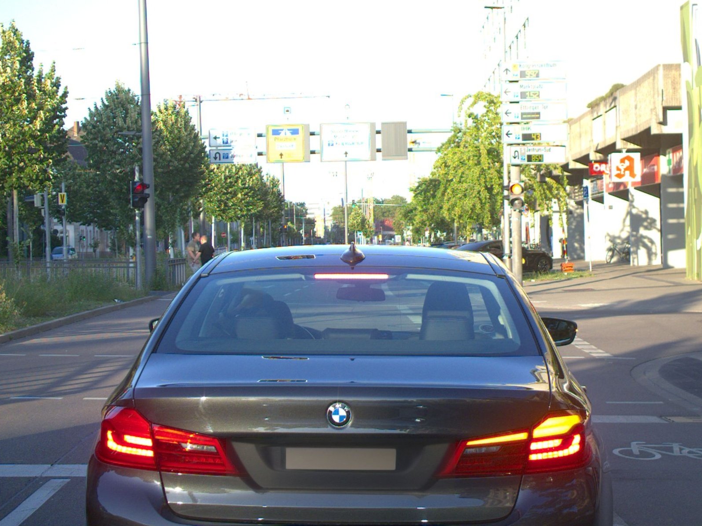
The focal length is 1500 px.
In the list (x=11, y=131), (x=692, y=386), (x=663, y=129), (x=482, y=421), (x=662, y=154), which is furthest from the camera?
(x=662, y=154)

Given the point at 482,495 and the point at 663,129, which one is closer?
the point at 482,495

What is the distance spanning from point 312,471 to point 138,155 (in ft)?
157

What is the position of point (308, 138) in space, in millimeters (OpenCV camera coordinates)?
(-2109, -6167, 75067)

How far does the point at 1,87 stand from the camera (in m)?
34.5

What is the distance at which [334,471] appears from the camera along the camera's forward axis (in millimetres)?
4637

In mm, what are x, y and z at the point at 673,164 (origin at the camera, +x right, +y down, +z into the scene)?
(11982, -3659, 56061)

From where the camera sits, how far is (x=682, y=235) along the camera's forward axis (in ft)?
182

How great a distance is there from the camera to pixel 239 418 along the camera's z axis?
4.53 metres

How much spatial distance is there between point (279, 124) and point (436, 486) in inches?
2784

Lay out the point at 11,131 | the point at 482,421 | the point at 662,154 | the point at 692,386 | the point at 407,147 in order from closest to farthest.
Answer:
the point at 482,421, the point at 692,386, the point at 11,131, the point at 662,154, the point at 407,147

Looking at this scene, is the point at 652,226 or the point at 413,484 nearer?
the point at 413,484

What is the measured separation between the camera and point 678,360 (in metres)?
18.8

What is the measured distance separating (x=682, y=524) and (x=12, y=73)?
28434 mm

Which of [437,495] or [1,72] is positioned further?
[1,72]

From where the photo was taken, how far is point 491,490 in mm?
4595

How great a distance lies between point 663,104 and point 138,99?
1776 centimetres

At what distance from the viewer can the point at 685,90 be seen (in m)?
47.5

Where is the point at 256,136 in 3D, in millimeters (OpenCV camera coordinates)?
(-4710, -6303, 75128)

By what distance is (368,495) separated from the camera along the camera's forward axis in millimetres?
4552

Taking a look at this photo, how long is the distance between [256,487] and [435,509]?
20.8 inches

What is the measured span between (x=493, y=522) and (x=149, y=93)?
48.8 meters

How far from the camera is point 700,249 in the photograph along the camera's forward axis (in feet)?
150
